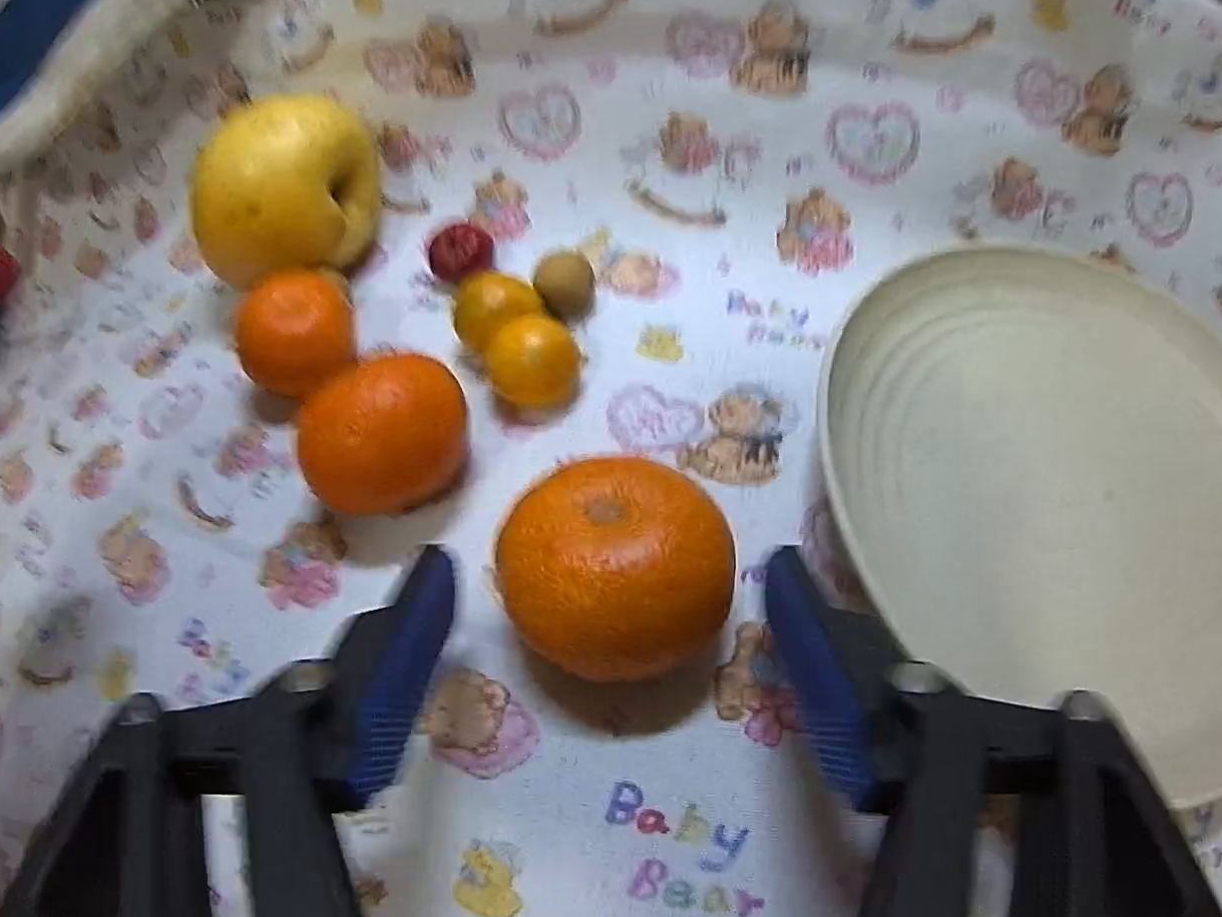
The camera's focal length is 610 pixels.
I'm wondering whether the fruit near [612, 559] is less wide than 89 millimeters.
Yes
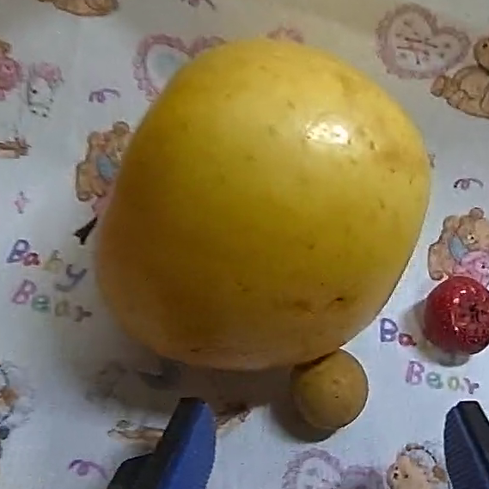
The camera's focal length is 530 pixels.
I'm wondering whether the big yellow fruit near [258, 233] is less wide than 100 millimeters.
Yes
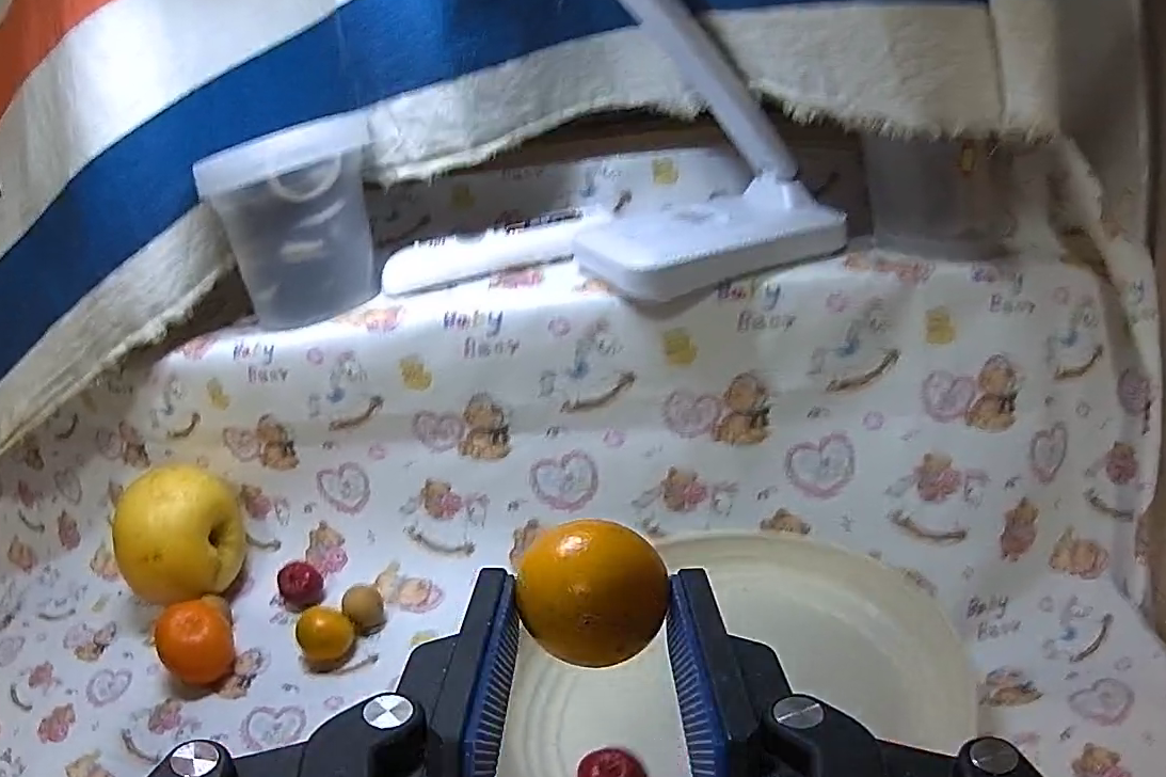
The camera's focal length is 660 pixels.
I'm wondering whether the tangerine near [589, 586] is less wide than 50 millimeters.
Yes
